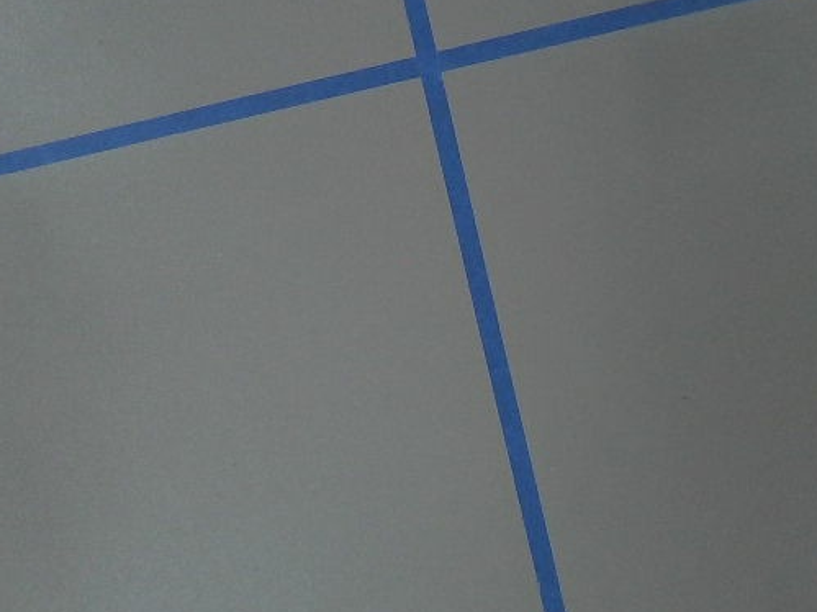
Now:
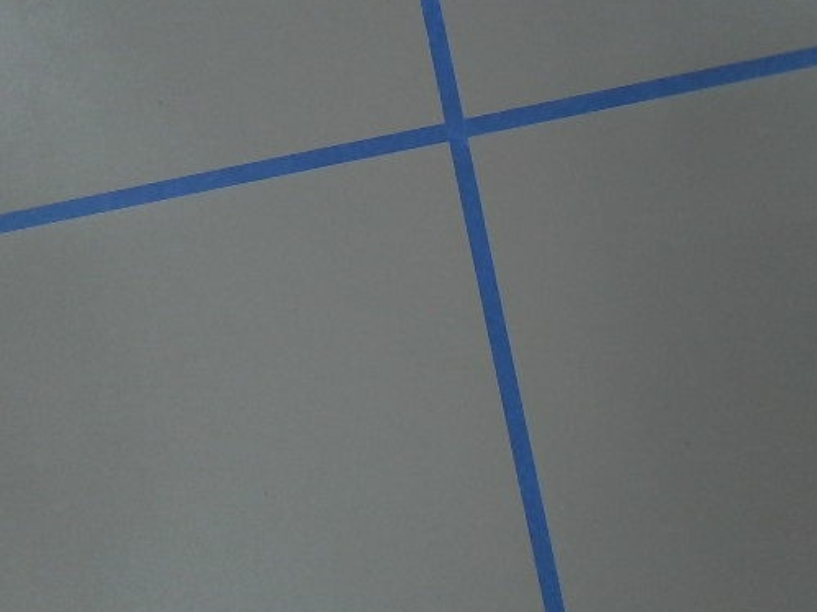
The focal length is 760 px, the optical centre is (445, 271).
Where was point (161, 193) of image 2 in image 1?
[106, 143]
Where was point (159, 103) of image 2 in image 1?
[100, 43]
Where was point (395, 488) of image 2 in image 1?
[374, 453]
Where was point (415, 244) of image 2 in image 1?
[386, 190]
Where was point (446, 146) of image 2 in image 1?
[418, 82]
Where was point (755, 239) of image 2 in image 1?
[752, 175]
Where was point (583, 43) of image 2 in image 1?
out of view
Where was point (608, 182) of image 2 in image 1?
[593, 117]
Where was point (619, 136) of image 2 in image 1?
[604, 67]
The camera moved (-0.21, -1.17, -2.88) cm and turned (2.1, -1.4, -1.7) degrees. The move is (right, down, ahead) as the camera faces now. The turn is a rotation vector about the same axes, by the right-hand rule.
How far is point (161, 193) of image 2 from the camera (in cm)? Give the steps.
Same point in image 1: (106, 143)
Lens distortion: small
Corrected for the turn = (106, 143) rotated by (-2.1, 1.4, 1.7) degrees = (133, 163)
Shift in y = 163 − 193 = -30 px
Pixels from centre = 163 − 271 = -108 px
Depth = (focal length × move down − pixels from centre × move ahead) ÷ shift = (760 × (-1.17) − (-108) × (-2.88)) ÷ (-30) = (-889.2 − 311.04) ÷ (-30) = -1200.24 ÷ (-30) = 40.0 cm
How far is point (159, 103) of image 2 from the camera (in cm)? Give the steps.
Same point in image 1: (100, 43)
Lens distortion: small
Corrected for the turn = (100, 43) rotated by (-2.1, 1.4, 1.7) degrees = (132, 66)
Shift in y = 66 − 103 = -37 px
Pixels from centre = 66 − 271 = -205 px
Depth = (focal length × move down − pixels from centre × move ahead) ÷ shift = (760 × (-1.17) − (-205) × (-2.88)) ÷ (-37) = (-889.2 − 590.4) ÷ (-37) = -1479.6 ÷ (-37) = 40.0 cm
